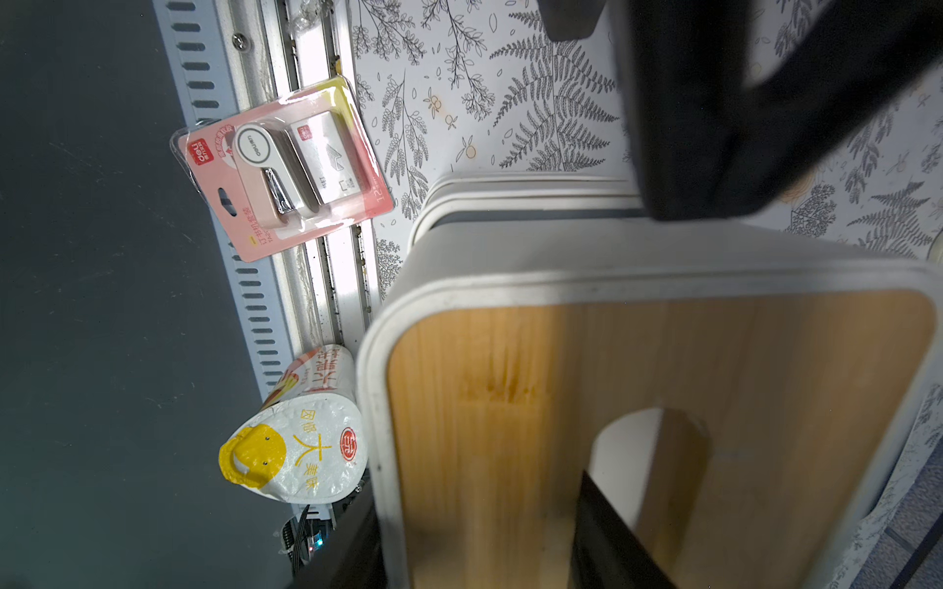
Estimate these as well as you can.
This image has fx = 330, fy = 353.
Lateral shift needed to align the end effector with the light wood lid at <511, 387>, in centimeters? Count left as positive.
-0.6

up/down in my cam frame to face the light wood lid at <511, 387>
up

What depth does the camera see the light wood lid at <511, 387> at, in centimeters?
6.5

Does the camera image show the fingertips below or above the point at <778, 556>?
above

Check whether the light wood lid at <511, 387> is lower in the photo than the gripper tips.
no

